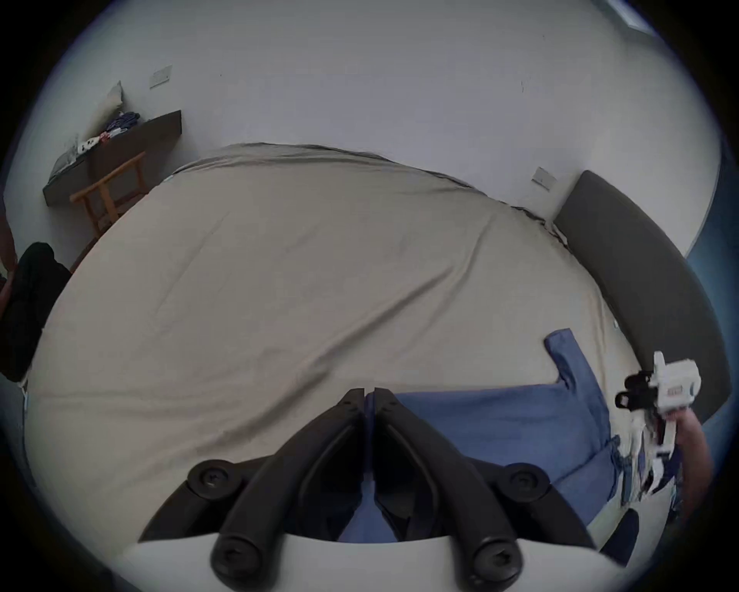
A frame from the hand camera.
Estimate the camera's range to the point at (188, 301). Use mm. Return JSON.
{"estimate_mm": 252}
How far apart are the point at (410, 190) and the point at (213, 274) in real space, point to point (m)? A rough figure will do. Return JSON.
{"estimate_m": 0.64}
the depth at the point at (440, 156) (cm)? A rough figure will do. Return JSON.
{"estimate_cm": 88}
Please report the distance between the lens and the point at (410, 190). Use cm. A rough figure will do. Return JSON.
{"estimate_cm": 68}
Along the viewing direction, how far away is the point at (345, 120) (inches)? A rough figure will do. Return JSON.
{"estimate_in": 30}
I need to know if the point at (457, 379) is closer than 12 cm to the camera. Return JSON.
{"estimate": false}
